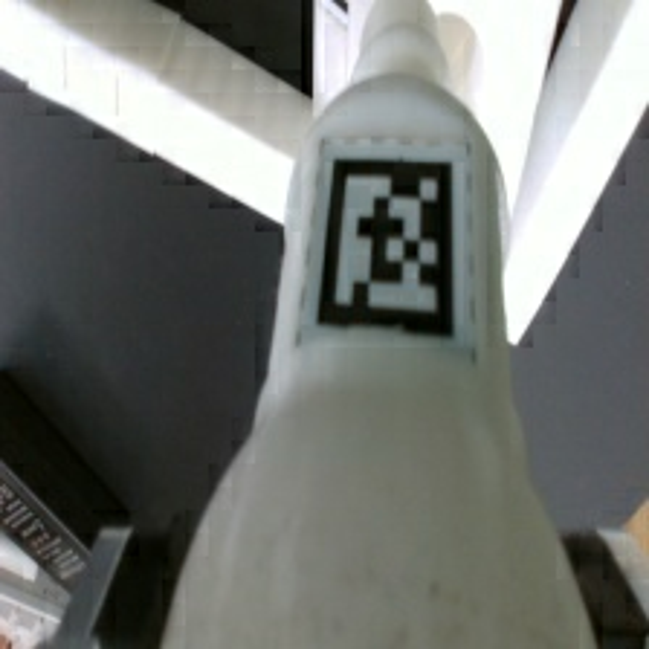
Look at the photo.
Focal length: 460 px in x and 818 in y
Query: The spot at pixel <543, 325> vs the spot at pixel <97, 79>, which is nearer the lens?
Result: The spot at pixel <97, 79>
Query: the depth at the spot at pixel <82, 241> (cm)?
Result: Approximately 24.9 centimeters
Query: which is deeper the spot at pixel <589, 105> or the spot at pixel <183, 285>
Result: The spot at pixel <183, 285>
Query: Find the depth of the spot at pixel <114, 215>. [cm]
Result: Approximately 24.1 centimeters
